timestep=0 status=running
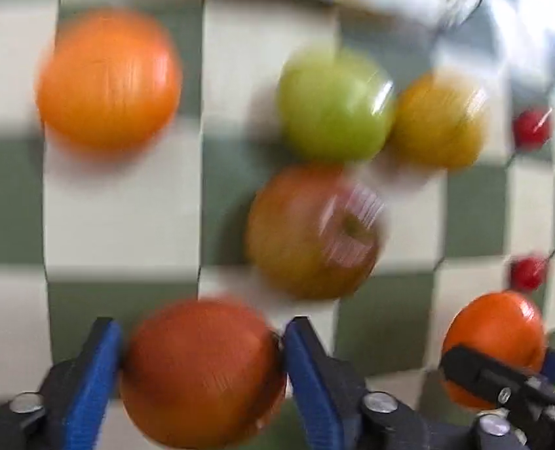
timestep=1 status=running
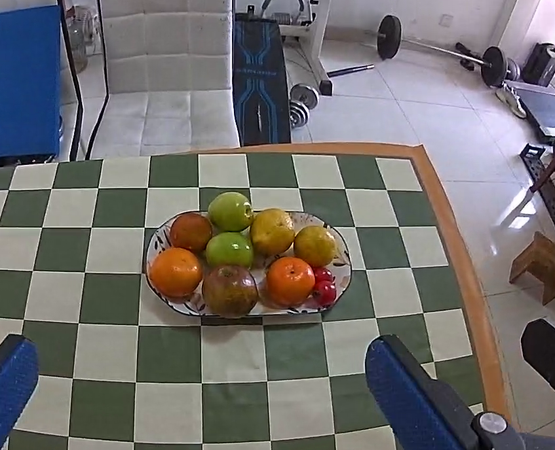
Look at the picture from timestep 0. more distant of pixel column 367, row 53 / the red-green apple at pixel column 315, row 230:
pixel column 367, row 53
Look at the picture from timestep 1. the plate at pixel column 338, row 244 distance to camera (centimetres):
57.5
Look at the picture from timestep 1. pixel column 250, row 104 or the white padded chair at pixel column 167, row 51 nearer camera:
white padded chair at pixel column 167, row 51
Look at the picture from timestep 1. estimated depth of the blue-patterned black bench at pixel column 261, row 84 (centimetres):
172.8
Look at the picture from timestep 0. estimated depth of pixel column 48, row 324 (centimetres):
19.4
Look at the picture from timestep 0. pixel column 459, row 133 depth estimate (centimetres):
20.7
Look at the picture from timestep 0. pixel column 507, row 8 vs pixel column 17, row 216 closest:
pixel column 17, row 216
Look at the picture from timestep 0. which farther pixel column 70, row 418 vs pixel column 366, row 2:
pixel column 366, row 2
